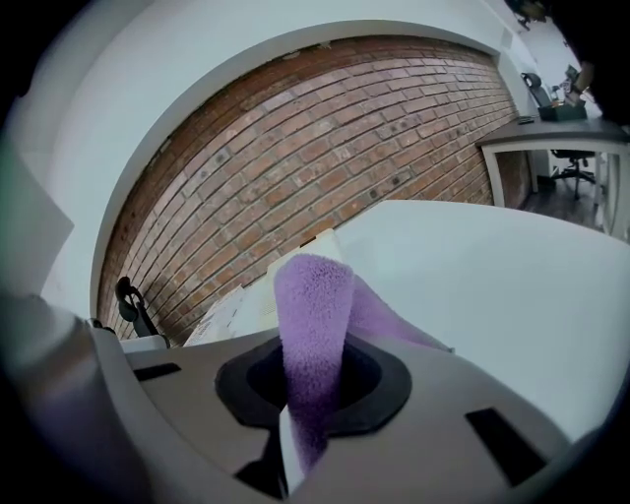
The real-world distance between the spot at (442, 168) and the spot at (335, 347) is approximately 80.9 cm.
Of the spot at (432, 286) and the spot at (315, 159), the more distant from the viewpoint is the spot at (315, 159).
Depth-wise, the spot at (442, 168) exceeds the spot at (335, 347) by 42.9 cm.
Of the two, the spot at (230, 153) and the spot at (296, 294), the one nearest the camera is the spot at (296, 294).
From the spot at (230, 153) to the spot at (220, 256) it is 38.7 cm.
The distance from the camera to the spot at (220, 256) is 52.5 cm.
